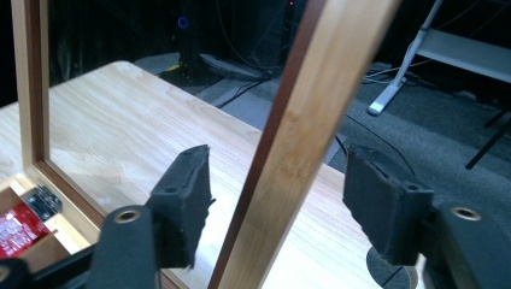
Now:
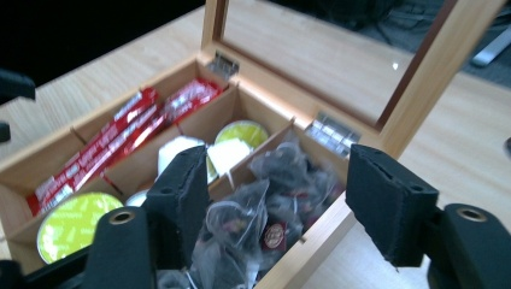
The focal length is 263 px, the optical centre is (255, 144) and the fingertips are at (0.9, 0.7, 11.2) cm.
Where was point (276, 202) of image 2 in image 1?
out of view
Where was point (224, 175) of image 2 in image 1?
out of view
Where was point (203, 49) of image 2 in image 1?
[24, 172]
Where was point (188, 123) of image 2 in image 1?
out of view
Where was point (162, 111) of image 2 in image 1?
out of view
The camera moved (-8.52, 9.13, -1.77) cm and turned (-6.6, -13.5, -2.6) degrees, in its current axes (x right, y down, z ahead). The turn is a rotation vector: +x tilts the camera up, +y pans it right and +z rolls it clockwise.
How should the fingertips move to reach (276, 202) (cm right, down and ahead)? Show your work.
Same point in image 1: out of view, so can't triangulate
Depth ≈ 18.8 cm
Right of the camera = (x - centre x) × depth / focal length = (276 - 255) × 18.8 / 263 = 1.5 cm
Down from the camera = (y - centre y) × depth / focal length = (202 - 144) × 18.8 / 263 = 4.1 cm
Offset = (right, down, depth) - fingertips = (1.5, 4.1, 18.8) - (0.9, 0.7, 11.2) = (0.6, 3.4, 7.6) cm
Between the fingers? no
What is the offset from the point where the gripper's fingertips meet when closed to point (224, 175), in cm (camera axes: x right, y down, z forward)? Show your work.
Same point in image 1: out of view, so can't triangulate
Depth ≈ 18.8 cm
Right of the camera = (x - centre x) × depth / focal length = (224 - 255) × 18.8 / 263 = -2.2 cm
Down from the camera = (y - centre y) × depth / focal length = (175 - 144) × 18.8 / 263 = 2.2 cm
Offset = (right, down, depth) - fingertips = (-2.2, 2.2, 18.8) - (0.9, 0.7, 11.2) = (-3.1, 1.5, 7.6) cm
Between the fingers? no
